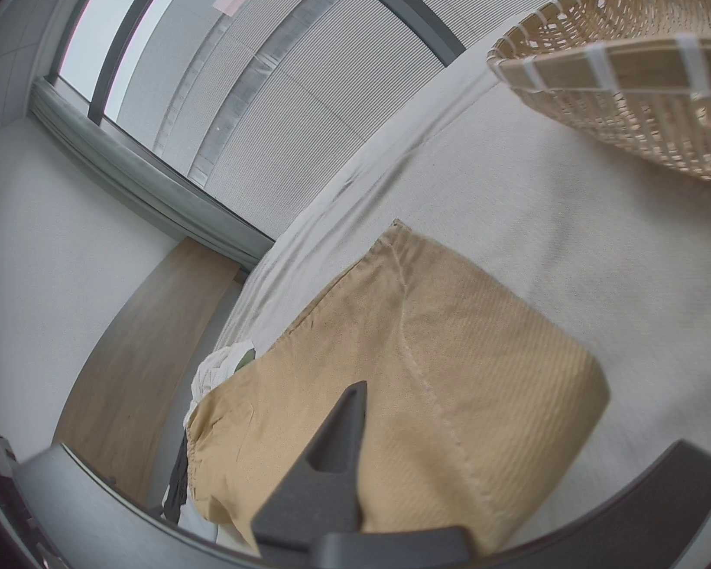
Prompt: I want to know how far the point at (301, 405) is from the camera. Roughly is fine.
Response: Roughly 6 in.

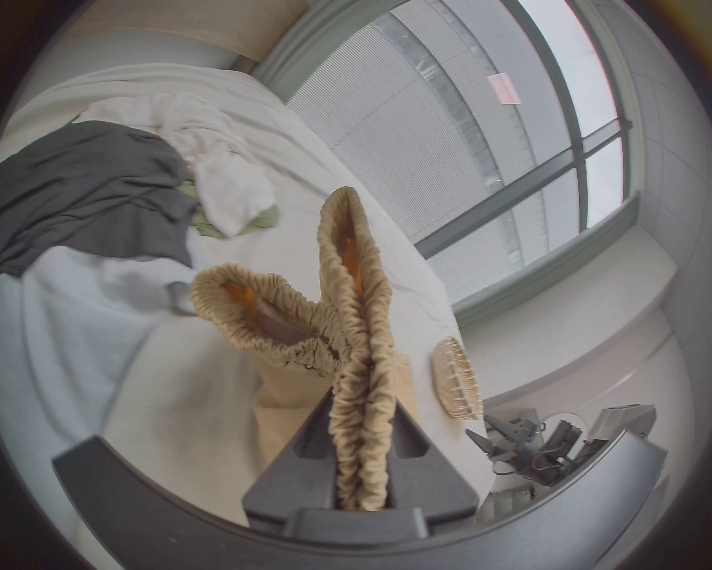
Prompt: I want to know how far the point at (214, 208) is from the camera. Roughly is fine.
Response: Roughly 8 in.

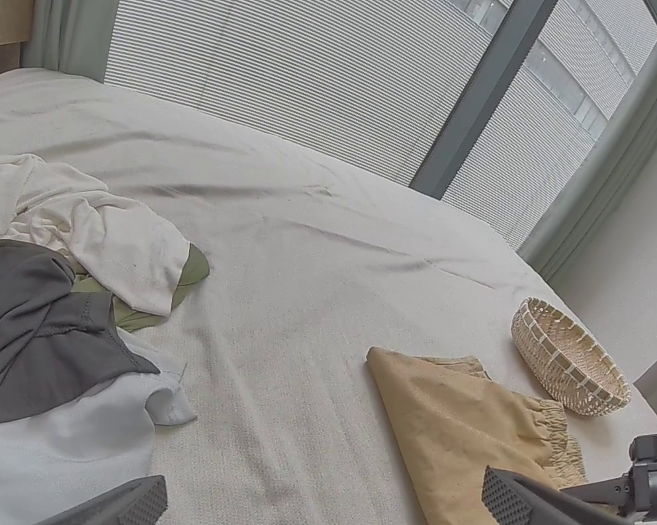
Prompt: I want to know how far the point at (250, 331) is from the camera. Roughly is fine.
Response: Roughly 13 in.

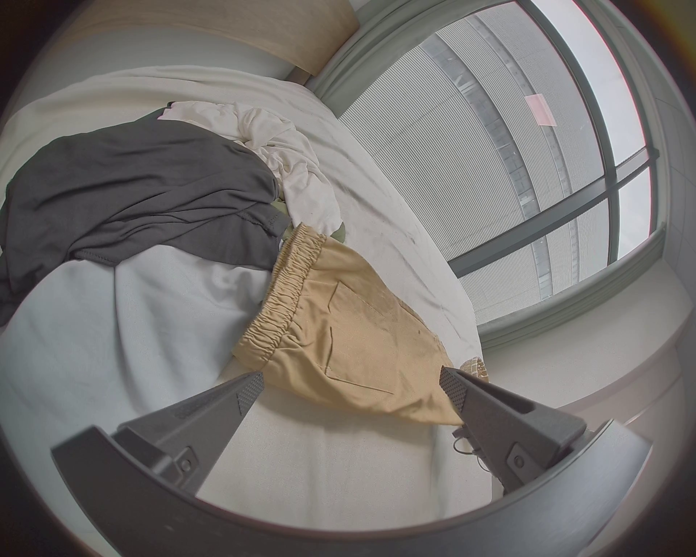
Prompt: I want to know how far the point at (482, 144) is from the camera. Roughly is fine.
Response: Roughly 32 in.

